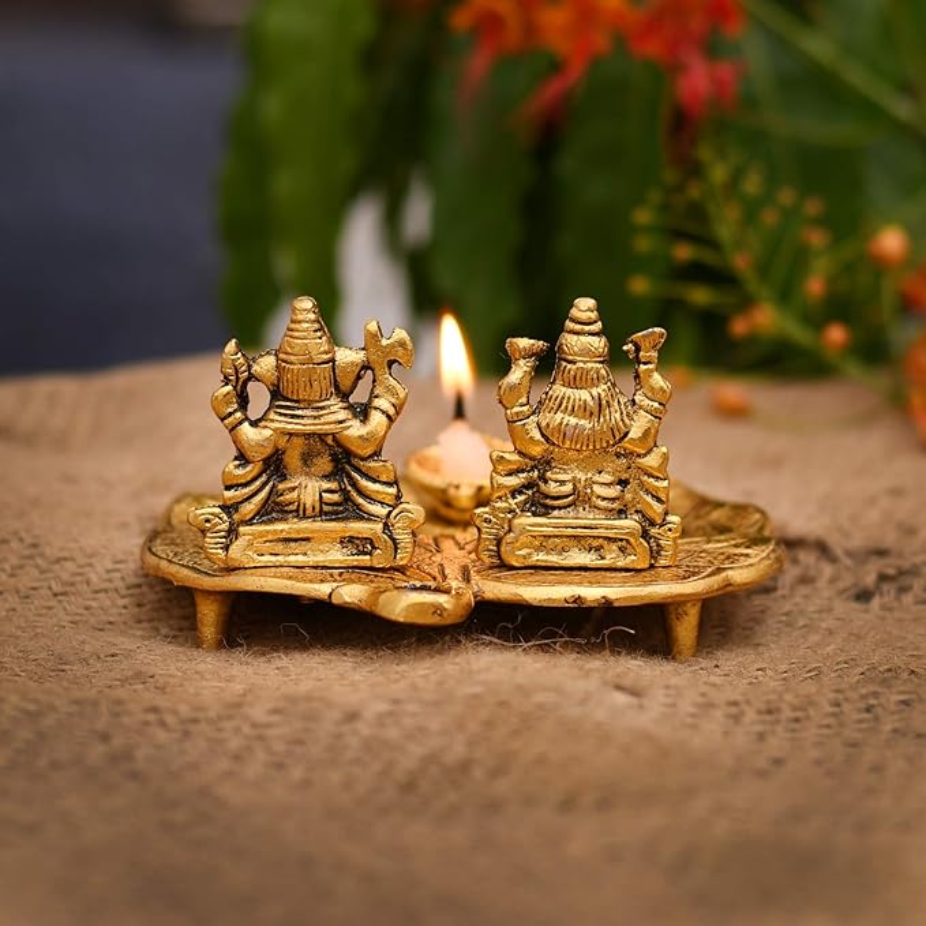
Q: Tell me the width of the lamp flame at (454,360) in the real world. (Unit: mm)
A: 8 mm.
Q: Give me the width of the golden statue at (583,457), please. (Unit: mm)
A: 46 mm.
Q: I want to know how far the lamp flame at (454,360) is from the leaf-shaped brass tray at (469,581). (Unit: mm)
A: 82 mm.
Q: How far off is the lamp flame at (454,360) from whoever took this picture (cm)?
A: 61.5 cm.
